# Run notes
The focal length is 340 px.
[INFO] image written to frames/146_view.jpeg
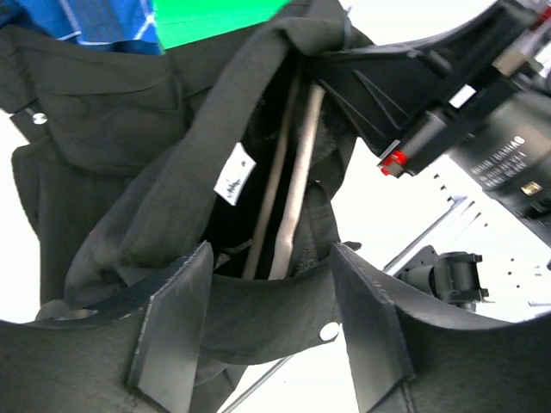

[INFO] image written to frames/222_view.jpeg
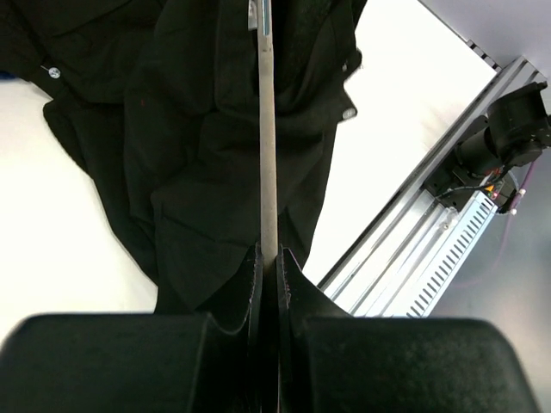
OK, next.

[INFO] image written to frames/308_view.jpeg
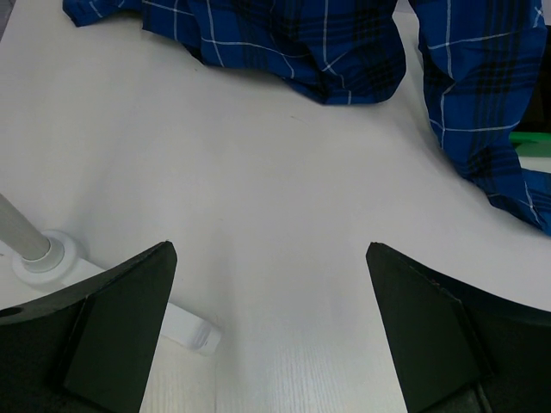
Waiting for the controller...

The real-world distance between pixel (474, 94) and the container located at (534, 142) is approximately 0.145m.
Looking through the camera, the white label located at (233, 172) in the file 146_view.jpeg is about 0.198m away.
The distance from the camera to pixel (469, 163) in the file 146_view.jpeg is 0.176m.
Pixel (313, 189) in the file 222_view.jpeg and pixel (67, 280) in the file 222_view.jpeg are 0.288m apart.
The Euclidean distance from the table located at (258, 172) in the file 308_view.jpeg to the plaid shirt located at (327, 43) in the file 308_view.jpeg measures 0.196m.
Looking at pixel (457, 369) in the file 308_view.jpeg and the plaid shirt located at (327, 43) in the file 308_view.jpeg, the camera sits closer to pixel (457, 369) in the file 308_view.jpeg.
